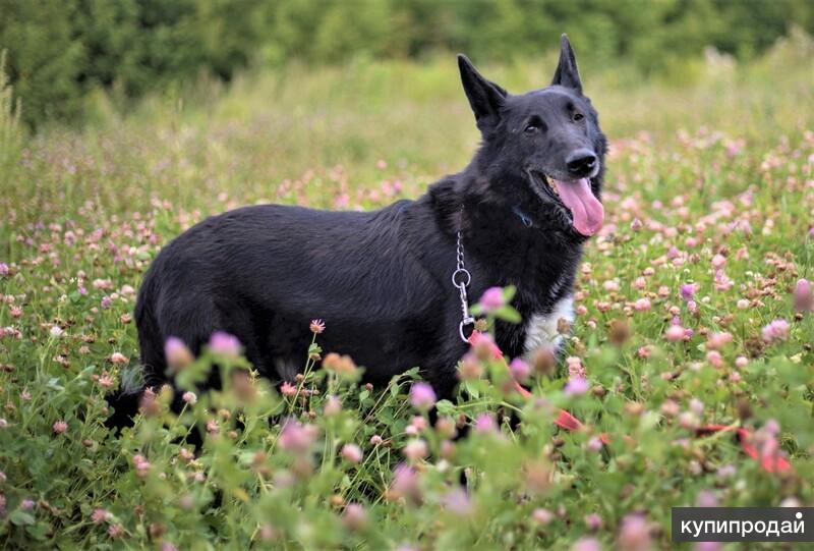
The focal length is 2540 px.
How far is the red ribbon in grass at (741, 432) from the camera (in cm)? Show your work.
Endpoints: (517, 385), (790, 467)
True size ≈ 34.3 cm
Size in the image = √((790 − 517)² + (467 − 385)²) = 285 px
Distance = focal length × true size ÷ size in the image = 2540 × 34.3 ÷ 285 = 305.7 cm
